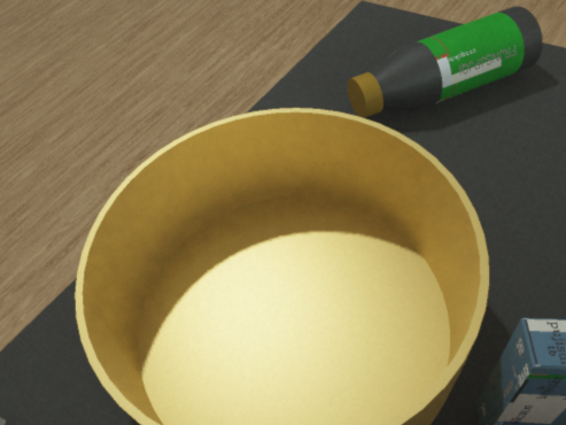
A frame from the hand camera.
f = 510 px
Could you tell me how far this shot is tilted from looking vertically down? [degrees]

about 38°

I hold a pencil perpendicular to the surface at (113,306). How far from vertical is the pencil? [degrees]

about 88°

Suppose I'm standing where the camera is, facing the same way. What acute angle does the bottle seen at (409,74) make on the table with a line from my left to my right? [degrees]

about 22°

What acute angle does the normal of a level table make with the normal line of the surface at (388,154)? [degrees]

about 89°

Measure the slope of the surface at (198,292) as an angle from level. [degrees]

about 0°

